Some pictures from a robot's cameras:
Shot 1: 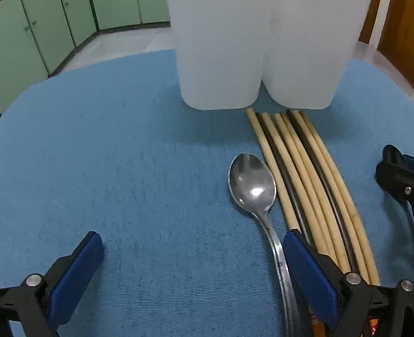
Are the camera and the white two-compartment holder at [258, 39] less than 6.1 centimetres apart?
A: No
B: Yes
A
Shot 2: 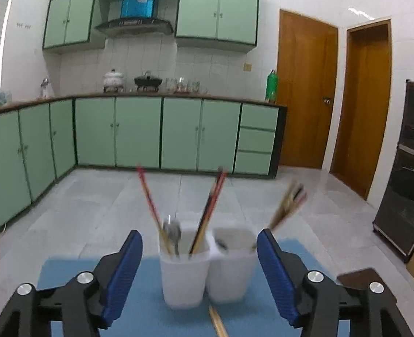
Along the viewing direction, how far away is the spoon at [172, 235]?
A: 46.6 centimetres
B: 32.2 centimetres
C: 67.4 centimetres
B
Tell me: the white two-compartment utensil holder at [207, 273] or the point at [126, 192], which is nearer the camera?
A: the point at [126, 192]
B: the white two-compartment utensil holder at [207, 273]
B
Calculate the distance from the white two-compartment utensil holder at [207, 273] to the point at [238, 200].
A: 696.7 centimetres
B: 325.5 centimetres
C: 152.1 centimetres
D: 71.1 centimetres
C
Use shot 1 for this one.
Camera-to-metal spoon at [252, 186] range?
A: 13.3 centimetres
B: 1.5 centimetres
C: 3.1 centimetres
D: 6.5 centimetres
A
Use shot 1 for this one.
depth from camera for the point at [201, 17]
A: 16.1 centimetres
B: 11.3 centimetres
B
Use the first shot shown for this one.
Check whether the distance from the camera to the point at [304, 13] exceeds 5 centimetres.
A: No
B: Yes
B
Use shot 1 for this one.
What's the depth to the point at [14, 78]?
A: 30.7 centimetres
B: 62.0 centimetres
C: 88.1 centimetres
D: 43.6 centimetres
C
